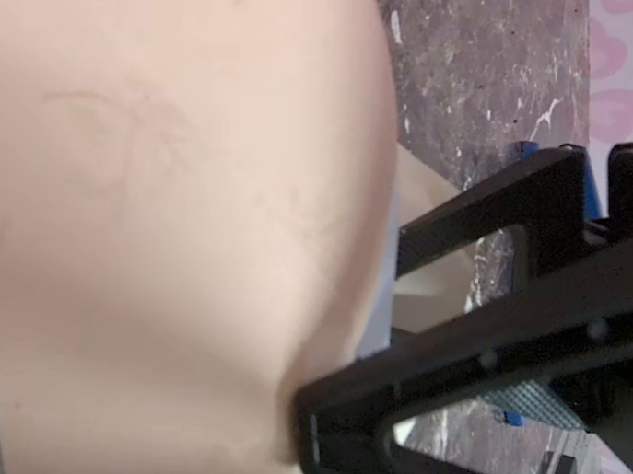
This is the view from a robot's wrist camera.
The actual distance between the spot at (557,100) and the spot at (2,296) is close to 46.4 centimetres.
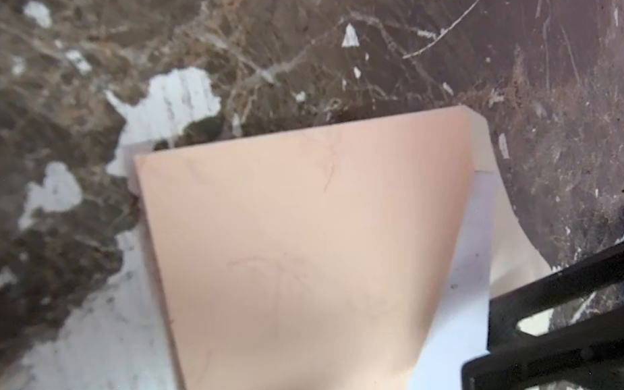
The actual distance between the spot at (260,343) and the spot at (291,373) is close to 1.2 centimetres.
